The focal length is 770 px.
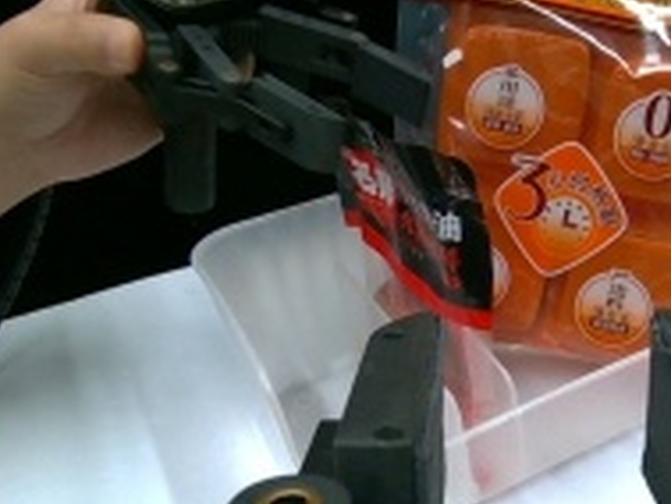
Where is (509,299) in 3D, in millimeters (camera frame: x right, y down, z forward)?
(83, 23, 358)

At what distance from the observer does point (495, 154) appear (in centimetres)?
35.1

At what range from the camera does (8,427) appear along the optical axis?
0.421m

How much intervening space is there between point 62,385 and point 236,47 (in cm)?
21.0

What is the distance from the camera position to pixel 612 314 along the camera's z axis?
0.341 meters

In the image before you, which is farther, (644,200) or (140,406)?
(140,406)

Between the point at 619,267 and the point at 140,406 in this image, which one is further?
the point at 140,406

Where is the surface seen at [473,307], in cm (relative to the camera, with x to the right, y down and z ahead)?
(5.1, 2.0, 28.1)

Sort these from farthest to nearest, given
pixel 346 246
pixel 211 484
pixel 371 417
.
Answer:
pixel 346 246 > pixel 211 484 > pixel 371 417

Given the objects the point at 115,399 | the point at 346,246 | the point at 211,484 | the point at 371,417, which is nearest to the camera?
the point at 371,417

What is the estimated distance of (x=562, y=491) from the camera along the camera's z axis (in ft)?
1.015

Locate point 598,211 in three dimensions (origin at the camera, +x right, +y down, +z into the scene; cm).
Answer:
(11.8, -1.9, 33.7)

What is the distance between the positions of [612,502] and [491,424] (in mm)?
70

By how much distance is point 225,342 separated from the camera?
0.452 meters

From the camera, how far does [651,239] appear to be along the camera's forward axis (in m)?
0.331

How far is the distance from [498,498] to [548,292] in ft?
0.324

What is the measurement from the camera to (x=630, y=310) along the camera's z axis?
337 millimetres

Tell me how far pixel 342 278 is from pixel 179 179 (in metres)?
0.089

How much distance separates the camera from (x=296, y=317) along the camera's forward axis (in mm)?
394

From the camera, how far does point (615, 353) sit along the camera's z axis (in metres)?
0.344

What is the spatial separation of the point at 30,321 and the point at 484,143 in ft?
1.016

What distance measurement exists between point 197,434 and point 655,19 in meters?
0.285

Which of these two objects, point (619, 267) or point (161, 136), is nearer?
point (619, 267)
